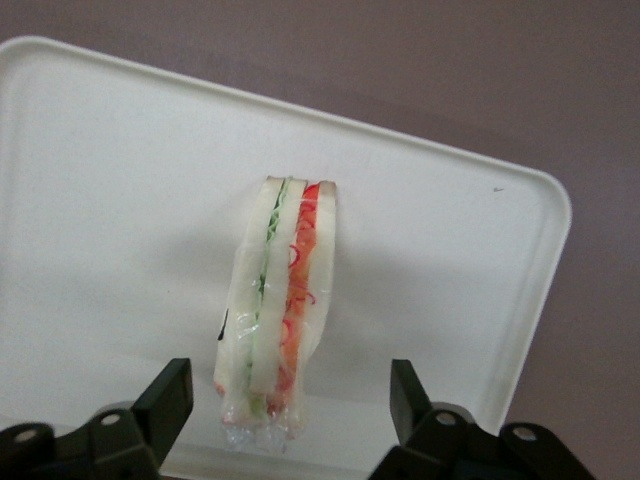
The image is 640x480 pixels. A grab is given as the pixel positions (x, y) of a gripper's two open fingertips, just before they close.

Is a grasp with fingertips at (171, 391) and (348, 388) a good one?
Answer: Yes

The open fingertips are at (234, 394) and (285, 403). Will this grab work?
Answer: No

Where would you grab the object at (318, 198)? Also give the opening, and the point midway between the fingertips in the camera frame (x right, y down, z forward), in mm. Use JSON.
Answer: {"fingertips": [[208, 343], [326, 361]], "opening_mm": 59, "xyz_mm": [-27, 53, 193]}

